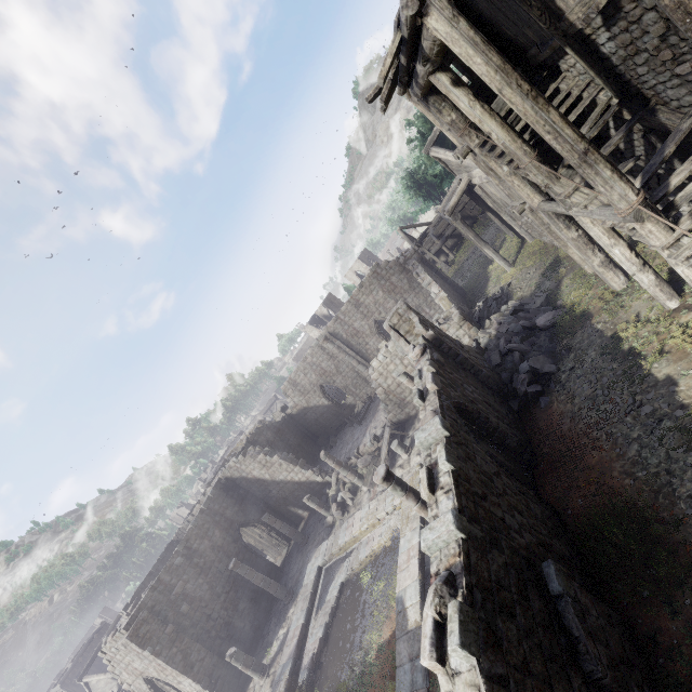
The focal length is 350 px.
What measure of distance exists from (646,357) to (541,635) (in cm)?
765

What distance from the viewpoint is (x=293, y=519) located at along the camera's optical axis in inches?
1030

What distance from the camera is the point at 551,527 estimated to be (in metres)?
7.77

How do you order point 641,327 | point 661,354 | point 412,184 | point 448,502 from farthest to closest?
point 412,184 > point 641,327 > point 661,354 > point 448,502

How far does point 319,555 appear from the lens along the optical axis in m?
19.2

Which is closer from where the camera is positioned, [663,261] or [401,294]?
[663,261]

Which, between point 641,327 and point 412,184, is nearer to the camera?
point 641,327

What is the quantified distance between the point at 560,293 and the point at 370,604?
1498cm

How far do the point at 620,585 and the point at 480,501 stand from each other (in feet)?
10.4

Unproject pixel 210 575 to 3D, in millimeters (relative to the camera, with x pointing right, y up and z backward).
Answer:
(-8144, -13790, -20766)

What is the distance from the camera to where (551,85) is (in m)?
8.84

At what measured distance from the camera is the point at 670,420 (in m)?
7.60

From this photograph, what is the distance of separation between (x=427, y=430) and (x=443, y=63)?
8346 mm

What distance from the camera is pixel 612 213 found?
700 centimetres

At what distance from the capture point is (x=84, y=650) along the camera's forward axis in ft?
126

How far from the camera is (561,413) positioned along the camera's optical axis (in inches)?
419

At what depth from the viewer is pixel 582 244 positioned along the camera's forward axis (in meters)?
10.9

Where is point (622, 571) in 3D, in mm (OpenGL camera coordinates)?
(5368, -4380, -6723)

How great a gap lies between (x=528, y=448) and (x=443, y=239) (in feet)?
98.2

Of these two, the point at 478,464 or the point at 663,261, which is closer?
the point at 478,464

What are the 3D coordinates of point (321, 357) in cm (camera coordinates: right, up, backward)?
(-219, -102, -3114)

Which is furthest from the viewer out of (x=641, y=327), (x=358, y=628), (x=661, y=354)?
(x=358, y=628)

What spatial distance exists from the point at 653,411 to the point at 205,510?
24615mm
